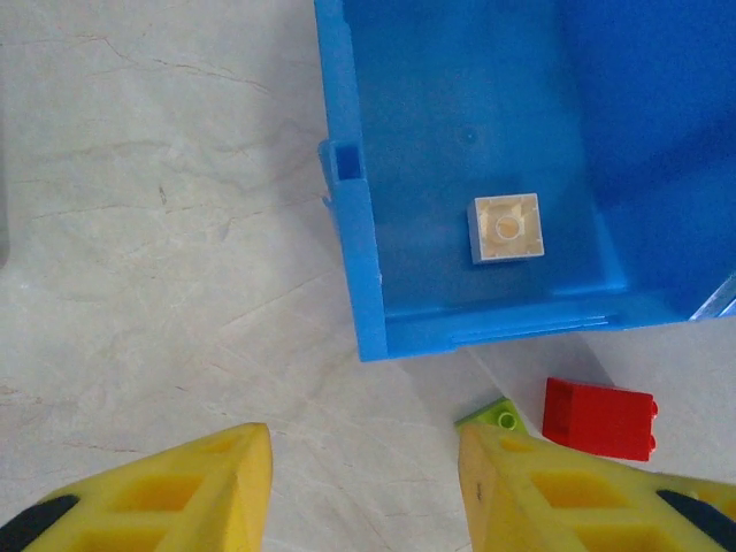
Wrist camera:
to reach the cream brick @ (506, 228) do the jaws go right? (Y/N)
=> Y
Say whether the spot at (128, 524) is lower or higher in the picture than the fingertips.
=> The spot at (128, 524) is lower in the picture.
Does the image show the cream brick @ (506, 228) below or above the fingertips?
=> The cream brick @ (506, 228) appears above the fingertips in the image.
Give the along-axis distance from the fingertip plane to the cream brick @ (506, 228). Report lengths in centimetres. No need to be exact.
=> Counting only the direction the gripper points, the cream brick @ (506, 228) is ahead of the jaw tips by 15 centimetres.
